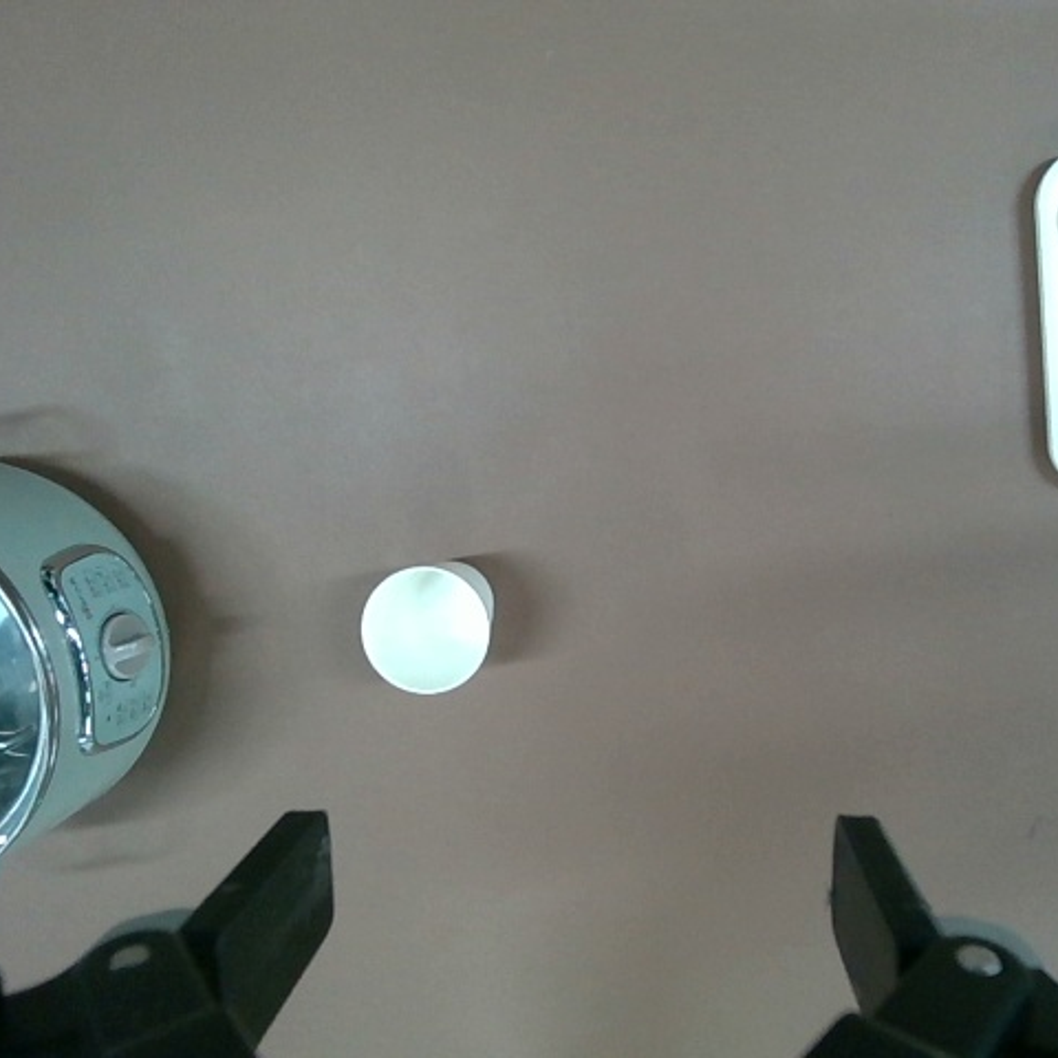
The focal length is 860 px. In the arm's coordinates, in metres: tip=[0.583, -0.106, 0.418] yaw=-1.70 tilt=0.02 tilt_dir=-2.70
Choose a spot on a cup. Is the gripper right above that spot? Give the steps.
Cup: at (424, 627)
Where the gripper would land: (612, 562)
Error right in the picture ≈ -0.112 m
Error up in the picture ≈ -0.027 m
Picture right, in the arm's axes = (cos(yaw), sin(yaw)) = (cos(-1.70), sin(-1.70)) = (-0.129, -0.992)
Picture up, in the arm's axes = (-sin(yaw), cos(yaw)) = (0.992, -0.129)
Move = error right * picture right + error up * picture up = -0.112 * (-0.129, -0.992) + (-0.027) * (0.992, -0.129) = (-0.012, 0.115) m
Goal = tip + move = (0.583, -0.106) + (-0.012, 0.115) = (0.571, 0.009) m
Distance to move = sqrt((-0.012)^2 + 0.115^2) = 0.116 m
Lined up (within 0.02 m)? 0.116 >= 0.02, so no
